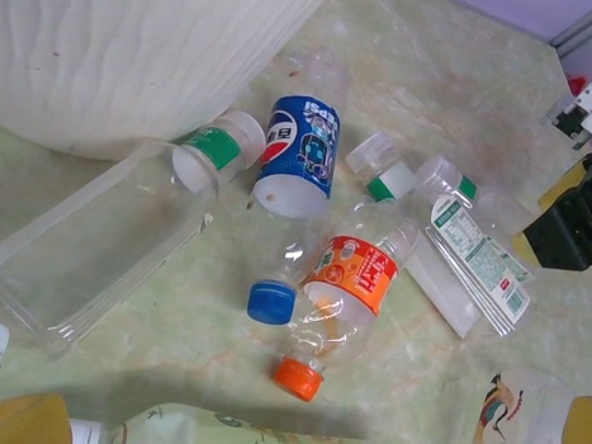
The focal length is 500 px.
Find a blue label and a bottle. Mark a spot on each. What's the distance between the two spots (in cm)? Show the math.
Blue label: at (304, 126), depth ≈ 36.8 cm
Bottle: at (74, 263), depth ≈ 29.7 cm
Difference across the image ≈ 16.8 cm
Depth difference = 36.8 - 29.7 = 7.1 cm
Distance = sqrt(difference across the image^2 + depth difference^2) = sqrt(16.8^2 + 7.1^2) = 18.2 cm
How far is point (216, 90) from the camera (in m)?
0.292
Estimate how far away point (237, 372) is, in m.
0.333
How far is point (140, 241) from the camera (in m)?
0.325
